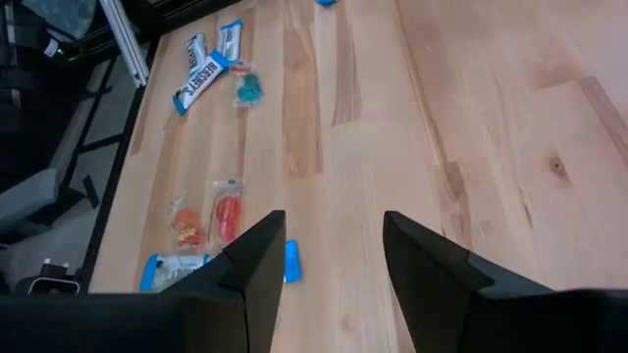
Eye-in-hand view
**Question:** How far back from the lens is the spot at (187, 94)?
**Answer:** The distance from the camera to the spot at (187, 94) is 16.0 inches.

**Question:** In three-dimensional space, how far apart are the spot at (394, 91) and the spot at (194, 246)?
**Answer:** A straight line from the spot at (394, 91) to the spot at (194, 246) would be 9.3 inches long.

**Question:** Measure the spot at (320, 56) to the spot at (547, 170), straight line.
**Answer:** Going straight from the spot at (320, 56) to the spot at (547, 170) covers 9.7 inches.

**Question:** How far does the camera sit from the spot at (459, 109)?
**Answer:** Seen from the camera, the spot at (459, 109) lies at a depth of 10.5 inches.

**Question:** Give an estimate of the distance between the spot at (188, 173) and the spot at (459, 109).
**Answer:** A straight line from the spot at (188, 173) to the spot at (459, 109) would be 11.1 inches long.

